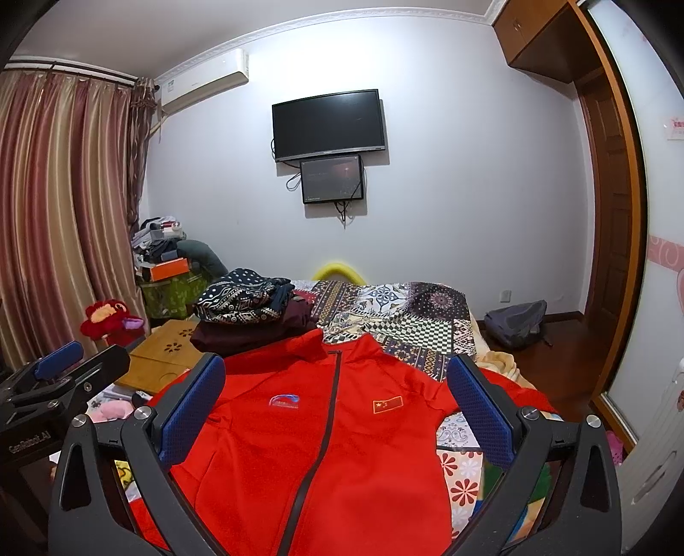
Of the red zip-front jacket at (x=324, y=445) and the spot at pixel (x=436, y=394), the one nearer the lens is the red zip-front jacket at (x=324, y=445).
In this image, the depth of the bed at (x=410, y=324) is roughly 86 cm.
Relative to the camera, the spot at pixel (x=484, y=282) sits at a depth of 167 cm.
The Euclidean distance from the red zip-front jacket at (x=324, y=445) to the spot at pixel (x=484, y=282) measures 174 cm.
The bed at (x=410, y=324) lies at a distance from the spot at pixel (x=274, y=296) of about 49 cm.
